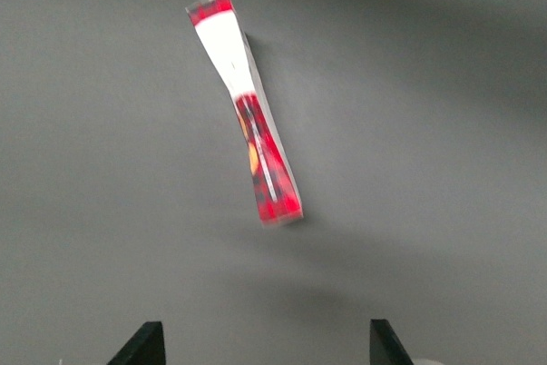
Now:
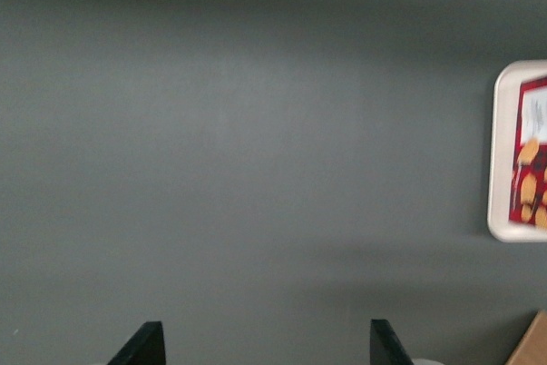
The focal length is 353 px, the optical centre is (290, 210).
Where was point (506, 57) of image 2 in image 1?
out of view
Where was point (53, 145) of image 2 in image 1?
[171, 149]
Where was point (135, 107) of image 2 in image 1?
[293, 126]
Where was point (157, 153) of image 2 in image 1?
[305, 191]
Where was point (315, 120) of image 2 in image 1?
[519, 197]
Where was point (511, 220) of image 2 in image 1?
out of view
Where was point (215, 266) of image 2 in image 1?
[339, 344]
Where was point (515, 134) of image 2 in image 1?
out of view
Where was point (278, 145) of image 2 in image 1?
[463, 217]
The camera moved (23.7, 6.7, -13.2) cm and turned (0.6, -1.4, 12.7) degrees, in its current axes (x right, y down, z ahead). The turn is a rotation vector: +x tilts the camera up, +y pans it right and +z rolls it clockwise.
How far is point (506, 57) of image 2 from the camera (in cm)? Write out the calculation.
In image 1: out of view, so can't triangulate
Estimated depth ≈ 51.8 cm
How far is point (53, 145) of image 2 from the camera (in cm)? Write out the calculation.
In image 1: (171, 149)
Lens distortion: small
Corrected for the turn = (171, 149) rotated by (-0.6, 1.4, -12.7) degrees = (171, 180)
Parallax in x = 171 − 53 = 118 px
Pixels from centre = 171 − 290 = -119 px
Depth = (focal length × move right − pixels from centre × move ahead) ÷ parallax = (353 × 23.7 − (-119) × (-13.2)) ÷ 118 = (8366.1 − 1570.8) ÷ 118 = 6795.3 ÷ 118 = 57.6 cm
